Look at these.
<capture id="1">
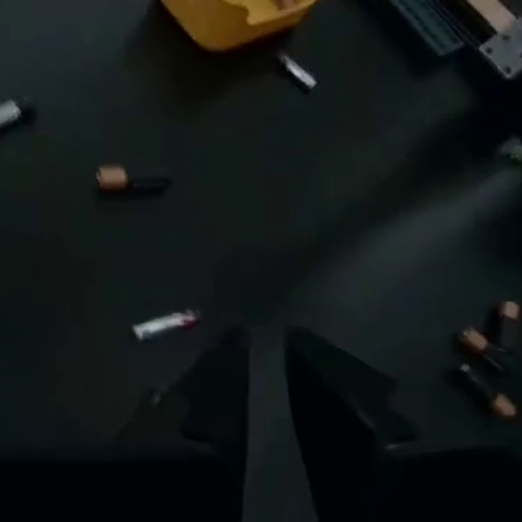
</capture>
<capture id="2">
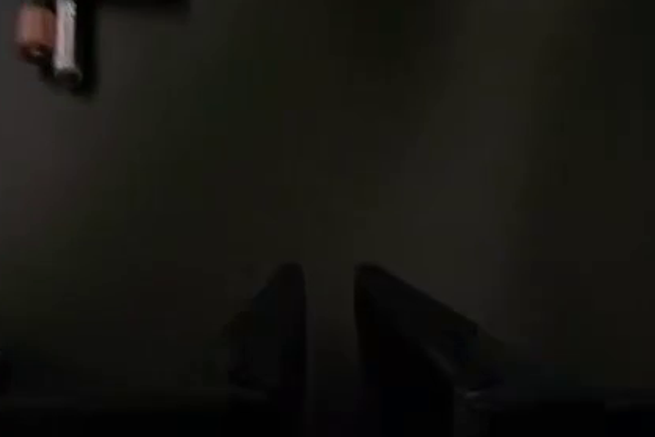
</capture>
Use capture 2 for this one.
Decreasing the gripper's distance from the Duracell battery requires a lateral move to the left.
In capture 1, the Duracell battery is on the right.
